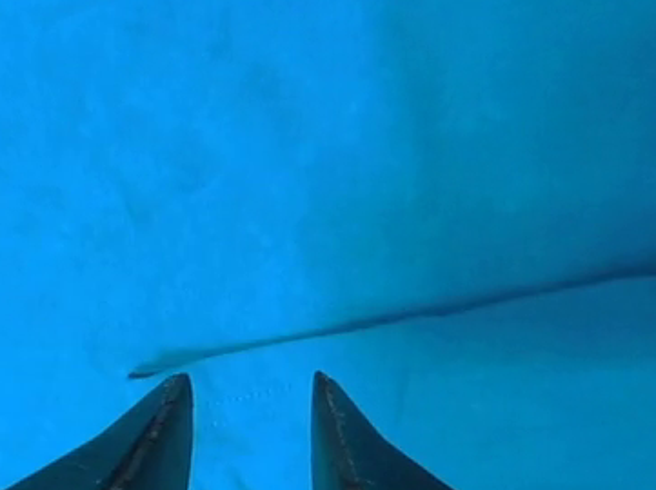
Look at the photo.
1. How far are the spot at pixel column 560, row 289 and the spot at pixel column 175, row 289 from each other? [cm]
10.5 cm.
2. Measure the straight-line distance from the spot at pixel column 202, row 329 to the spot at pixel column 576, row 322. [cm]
10.3 cm.
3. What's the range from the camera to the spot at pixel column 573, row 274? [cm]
18.9 cm.
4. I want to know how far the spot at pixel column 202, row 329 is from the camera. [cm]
20.5 cm.
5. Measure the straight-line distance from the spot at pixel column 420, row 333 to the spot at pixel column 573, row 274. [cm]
4.2 cm.
